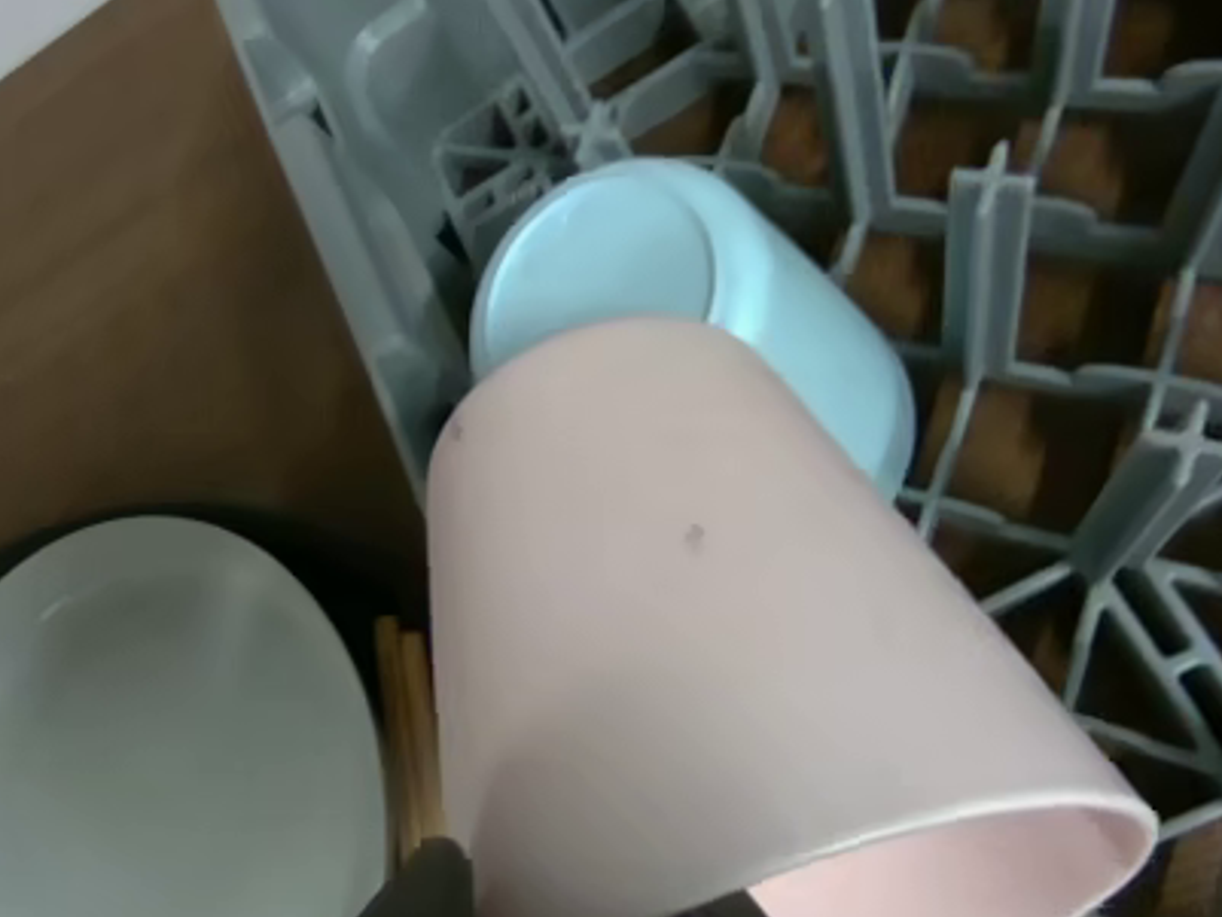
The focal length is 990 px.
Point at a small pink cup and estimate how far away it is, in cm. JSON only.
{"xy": [720, 653], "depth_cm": 9.4}
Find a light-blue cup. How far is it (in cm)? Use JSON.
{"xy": [656, 287], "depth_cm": 17.0}
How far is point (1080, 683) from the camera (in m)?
0.21
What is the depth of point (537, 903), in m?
0.09
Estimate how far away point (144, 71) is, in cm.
39.8
